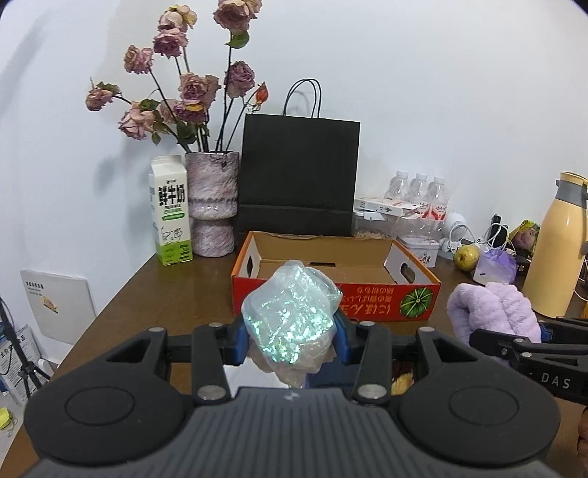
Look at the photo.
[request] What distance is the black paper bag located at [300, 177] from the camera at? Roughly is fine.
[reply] ~58 cm.
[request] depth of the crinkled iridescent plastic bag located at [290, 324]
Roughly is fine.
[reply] ~12 cm.
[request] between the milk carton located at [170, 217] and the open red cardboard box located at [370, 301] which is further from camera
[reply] The milk carton.
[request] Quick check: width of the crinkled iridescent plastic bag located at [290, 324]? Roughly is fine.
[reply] ~6 cm.
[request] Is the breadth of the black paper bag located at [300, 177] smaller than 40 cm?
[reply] Yes.
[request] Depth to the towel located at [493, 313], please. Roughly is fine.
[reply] ~16 cm.
